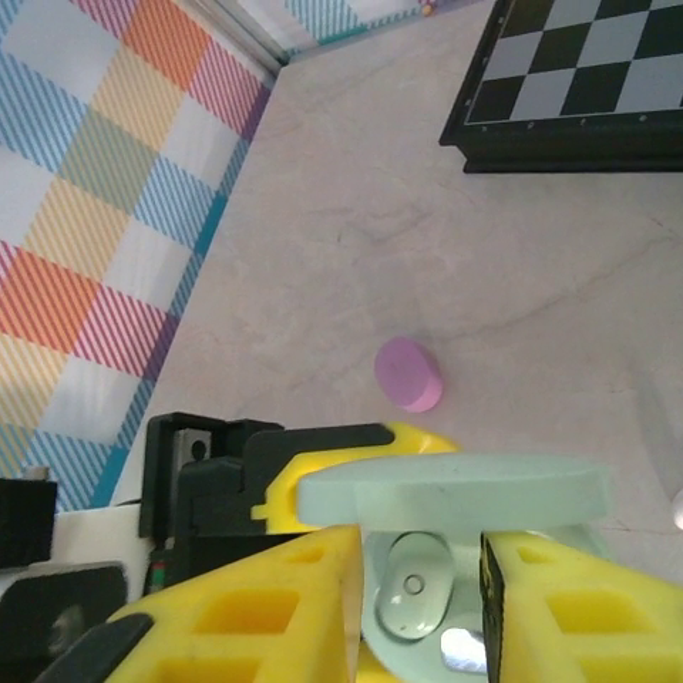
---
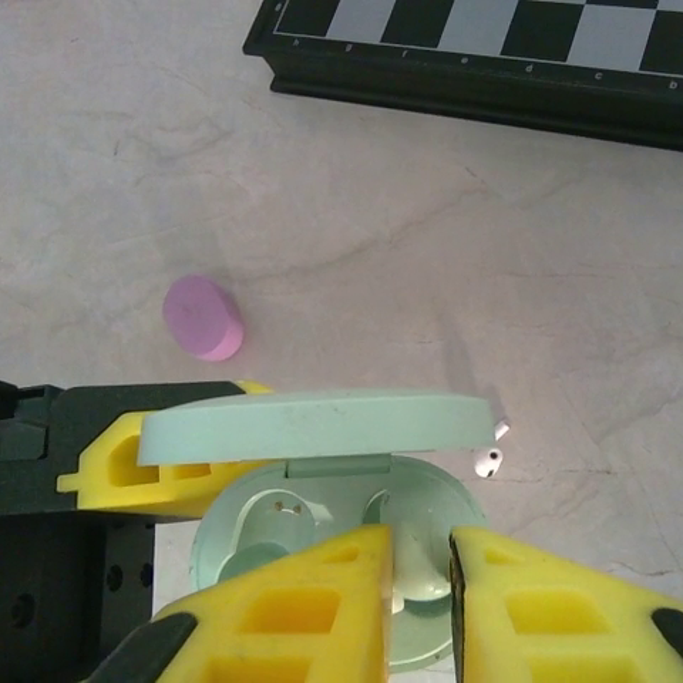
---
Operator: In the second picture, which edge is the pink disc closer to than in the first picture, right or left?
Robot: left
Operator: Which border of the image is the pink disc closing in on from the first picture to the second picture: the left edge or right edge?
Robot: left edge
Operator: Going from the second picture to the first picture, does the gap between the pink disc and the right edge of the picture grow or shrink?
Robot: shrink
